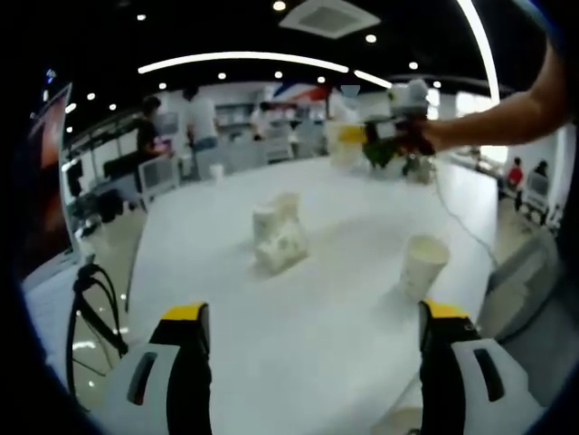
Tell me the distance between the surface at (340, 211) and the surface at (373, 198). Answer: About 170 millimetres
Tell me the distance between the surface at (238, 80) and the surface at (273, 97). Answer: About 1146 millimetres
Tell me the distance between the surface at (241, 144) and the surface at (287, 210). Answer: About 886 millimetres
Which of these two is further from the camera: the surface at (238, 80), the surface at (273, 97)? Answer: The surface at (273, 97)
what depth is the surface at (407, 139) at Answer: About 309 millimetres
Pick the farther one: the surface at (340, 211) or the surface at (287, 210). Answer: The surface at (340, 211)
